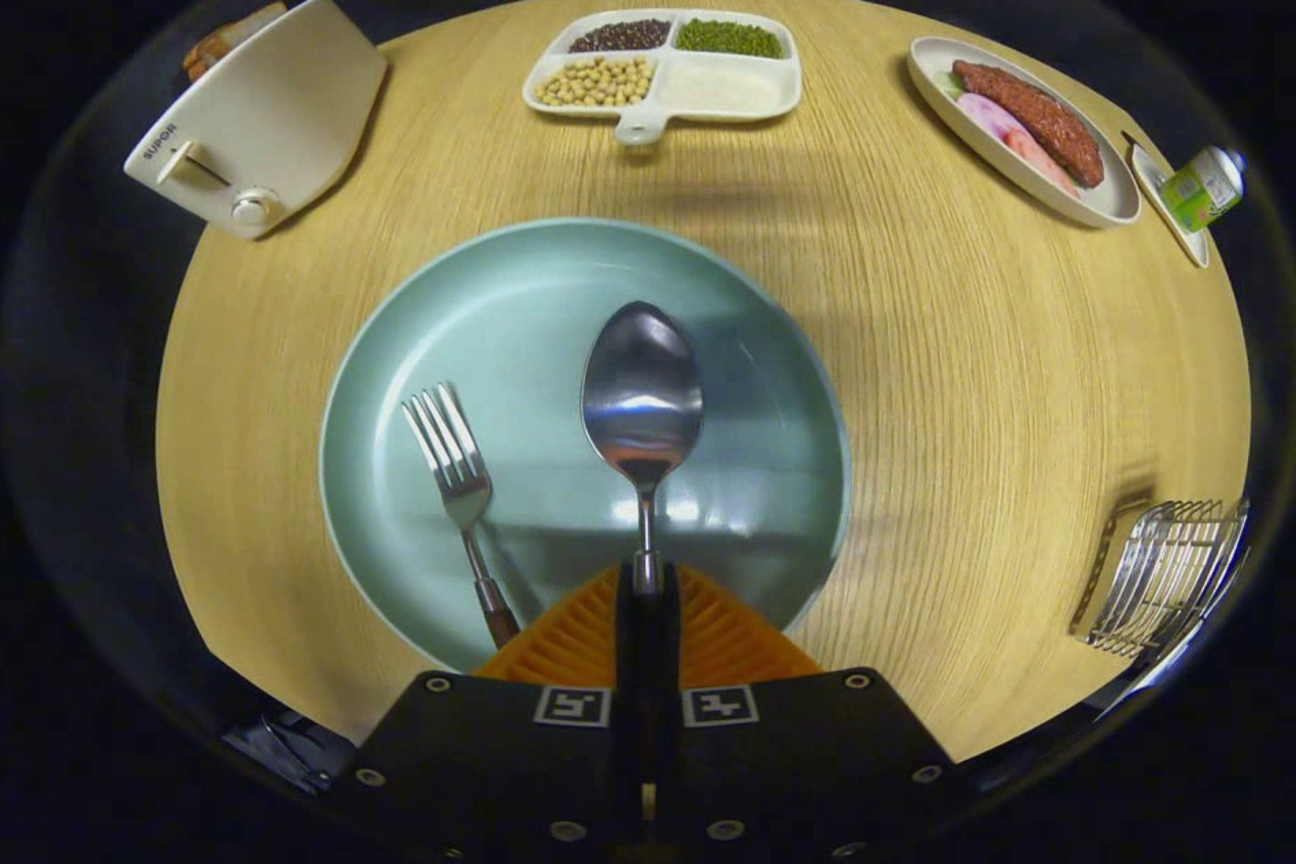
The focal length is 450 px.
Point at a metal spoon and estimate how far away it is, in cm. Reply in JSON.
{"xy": [641, 375], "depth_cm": 15.7}
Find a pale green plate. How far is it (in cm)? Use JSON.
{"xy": [489, 325], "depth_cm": 18.6}
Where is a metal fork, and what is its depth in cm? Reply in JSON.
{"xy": [440, 427], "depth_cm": 18.1}
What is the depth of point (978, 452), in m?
0.164
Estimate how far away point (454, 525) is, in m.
0.175
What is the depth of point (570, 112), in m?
0.209
